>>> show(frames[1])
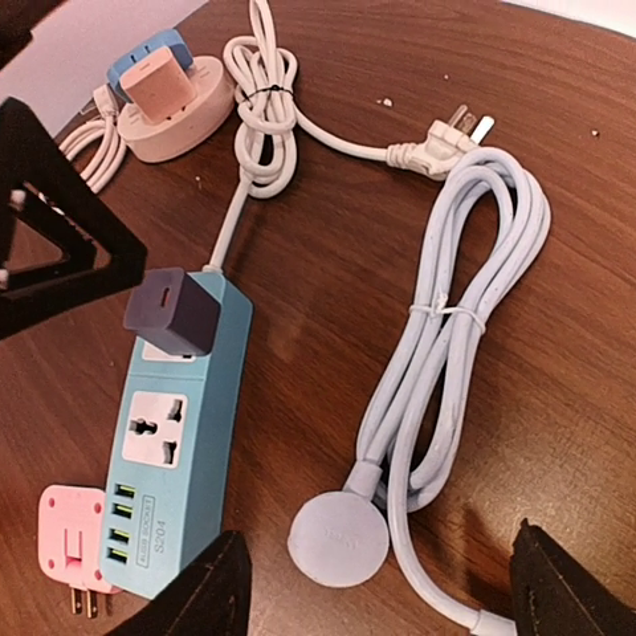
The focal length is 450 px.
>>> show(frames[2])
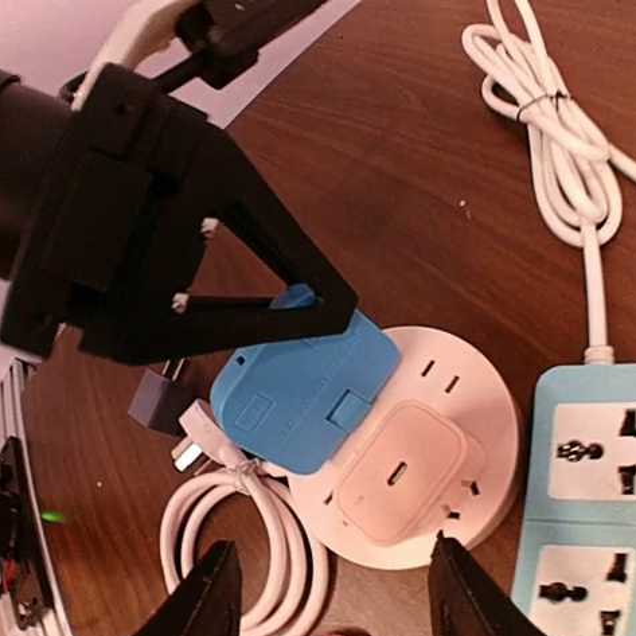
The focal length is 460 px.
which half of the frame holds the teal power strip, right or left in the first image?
Left.

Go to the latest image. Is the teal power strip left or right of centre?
Right.

